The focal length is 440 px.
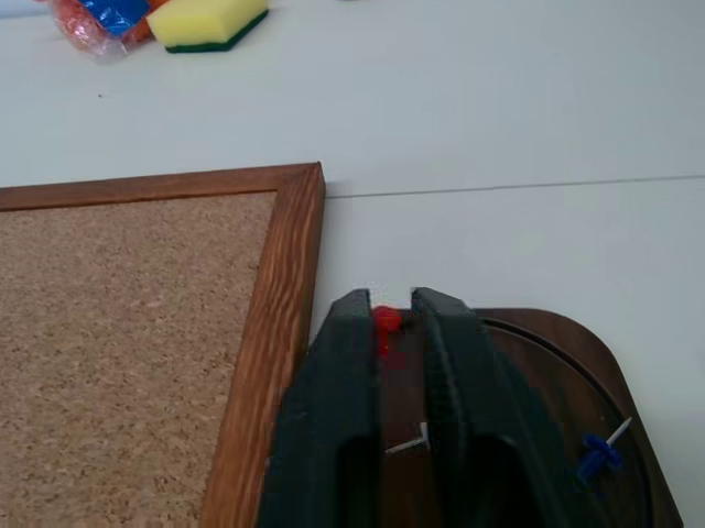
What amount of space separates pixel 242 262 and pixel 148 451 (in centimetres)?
7.3

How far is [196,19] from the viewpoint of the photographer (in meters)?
0.35

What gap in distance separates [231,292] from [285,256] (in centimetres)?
2.4

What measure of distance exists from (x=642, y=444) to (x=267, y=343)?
106 mm

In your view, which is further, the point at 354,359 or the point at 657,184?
the point at 657,184

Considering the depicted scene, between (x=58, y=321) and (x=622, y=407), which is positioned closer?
(x=622, y=407)

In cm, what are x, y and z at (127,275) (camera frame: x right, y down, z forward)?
(-8.5, 0.5, 17.0)

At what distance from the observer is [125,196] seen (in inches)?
8.13

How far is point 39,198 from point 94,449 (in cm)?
14.7

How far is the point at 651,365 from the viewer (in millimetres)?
133

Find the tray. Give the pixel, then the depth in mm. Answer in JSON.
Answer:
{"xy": [573, 364], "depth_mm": 127}

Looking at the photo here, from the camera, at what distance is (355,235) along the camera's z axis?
0.616ft

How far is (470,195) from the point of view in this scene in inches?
7.82

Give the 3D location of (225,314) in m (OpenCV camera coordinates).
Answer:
(-0.042, 0.018, 0.151)

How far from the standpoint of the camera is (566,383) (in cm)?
12.4

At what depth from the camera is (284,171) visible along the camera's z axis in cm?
20.4

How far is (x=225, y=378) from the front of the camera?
0.13 metres

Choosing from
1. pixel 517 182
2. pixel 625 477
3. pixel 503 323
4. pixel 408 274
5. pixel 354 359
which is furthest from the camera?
pixel 517 182

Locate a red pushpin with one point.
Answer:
[386, 321]
